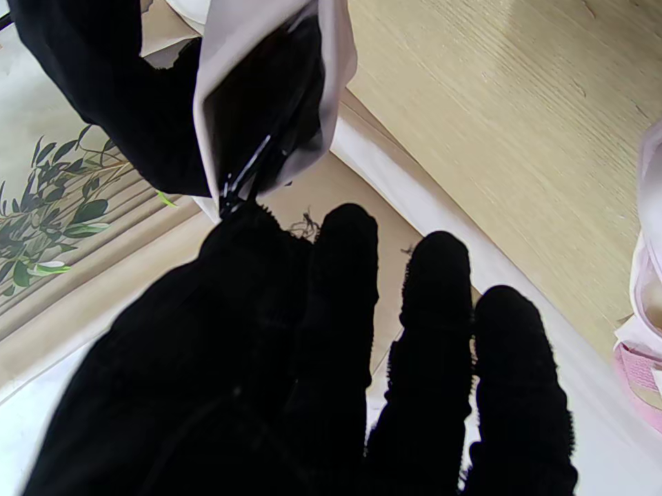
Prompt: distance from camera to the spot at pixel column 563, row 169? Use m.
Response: About 0.332 metres.

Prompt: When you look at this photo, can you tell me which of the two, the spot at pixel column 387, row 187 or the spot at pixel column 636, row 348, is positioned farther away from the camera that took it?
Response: I think the spot at pixel column 387, row 187.

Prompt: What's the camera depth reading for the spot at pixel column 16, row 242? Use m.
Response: It's about 0.524 metres away.

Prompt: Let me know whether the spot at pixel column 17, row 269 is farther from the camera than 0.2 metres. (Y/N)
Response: Y

